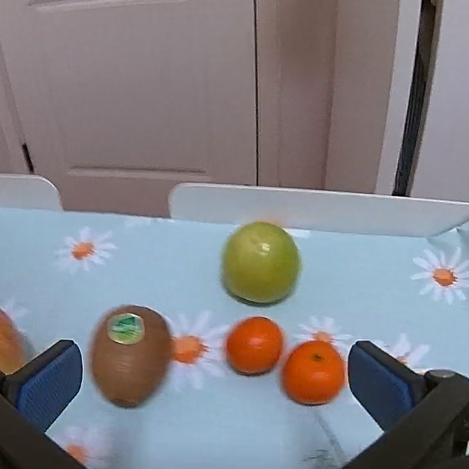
Mirror the photo across its vertical centre line. From the orange at column 253, row 341, which way is the kiwi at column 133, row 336 now, left or right? Answer in JSON. -> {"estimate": "right"}
If I'm facing the camera, should I look to my left or right of the green apple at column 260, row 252 to find the kiwi? Answer in JSON. -> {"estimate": "right"}
Is the light blue daisy cloth at column 455, row 298 closer to the right or left edge of the photo? Answer in JSON. -> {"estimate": "right"}
